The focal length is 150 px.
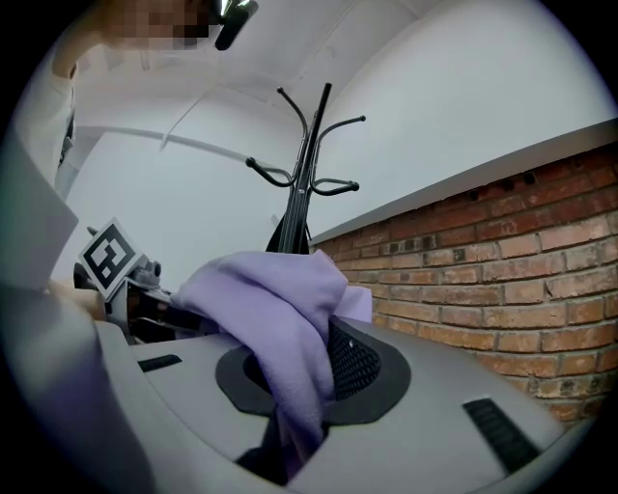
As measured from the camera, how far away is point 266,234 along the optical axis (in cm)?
119.5

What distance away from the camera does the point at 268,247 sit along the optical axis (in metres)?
0.345

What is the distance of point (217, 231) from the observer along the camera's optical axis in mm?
1014

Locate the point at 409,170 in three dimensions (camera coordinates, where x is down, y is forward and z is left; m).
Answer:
(-0.231, 0.371, -0.300)

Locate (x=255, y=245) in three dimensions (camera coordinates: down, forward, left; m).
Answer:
(0.002, 1.137, 0.461)

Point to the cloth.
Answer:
(280, 318)

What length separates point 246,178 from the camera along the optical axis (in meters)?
1.164

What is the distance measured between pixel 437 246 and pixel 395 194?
0.216 meters

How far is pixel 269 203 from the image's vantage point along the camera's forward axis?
48.70 inches

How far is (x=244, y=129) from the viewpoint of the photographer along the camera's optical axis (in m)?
1.184

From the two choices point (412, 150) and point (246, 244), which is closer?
point (412, 150)

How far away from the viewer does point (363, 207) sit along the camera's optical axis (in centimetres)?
53.8

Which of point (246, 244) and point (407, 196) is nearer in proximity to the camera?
point (407, 196)

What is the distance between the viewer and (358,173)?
607mm

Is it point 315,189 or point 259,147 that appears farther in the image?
point 259,147

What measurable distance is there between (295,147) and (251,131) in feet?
1.644

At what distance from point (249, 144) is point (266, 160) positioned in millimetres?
249

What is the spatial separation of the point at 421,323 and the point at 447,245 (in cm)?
25.5
